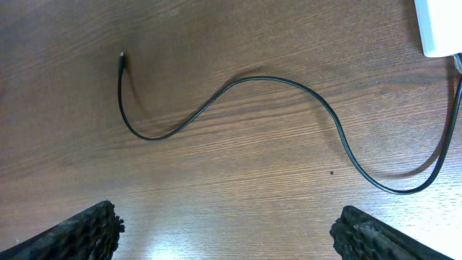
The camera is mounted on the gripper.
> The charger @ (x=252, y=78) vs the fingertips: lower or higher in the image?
Higher
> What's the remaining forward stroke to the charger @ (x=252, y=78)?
22.0 cm
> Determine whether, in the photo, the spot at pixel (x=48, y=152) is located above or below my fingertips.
Above
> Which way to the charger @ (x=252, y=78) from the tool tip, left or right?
Right
